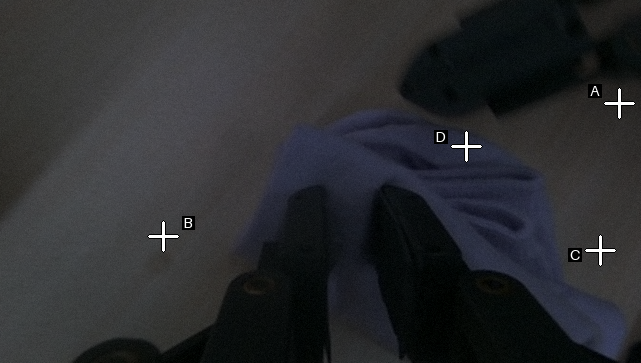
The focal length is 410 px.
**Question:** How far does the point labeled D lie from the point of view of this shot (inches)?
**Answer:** Around 4.2 inches

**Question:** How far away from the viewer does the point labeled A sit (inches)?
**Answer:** Around 6.6 inches

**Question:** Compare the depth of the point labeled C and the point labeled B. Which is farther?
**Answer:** The point labeled C

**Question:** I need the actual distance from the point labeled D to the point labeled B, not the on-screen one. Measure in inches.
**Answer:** Around 3.3 inches

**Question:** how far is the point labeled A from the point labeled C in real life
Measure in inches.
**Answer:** Around 2.4 inches

